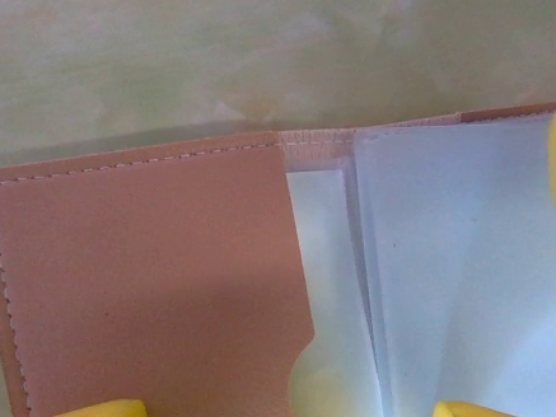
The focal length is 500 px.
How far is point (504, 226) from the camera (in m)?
0.112
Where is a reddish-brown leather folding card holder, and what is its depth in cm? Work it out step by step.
Position in the image: (140, 277)
Endpoints: (7, 383), (312, 333)
Size in pixels = sqrt((312 - 7)^2 + (383 - 333)^2) = 309 px
True size ≈ 6.0 cm
Depth = focal length * true size / size in pixels = 500 * 6.0 / 309 = 9.7 cm
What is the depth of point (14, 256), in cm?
9.7
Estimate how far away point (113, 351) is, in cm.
9.7
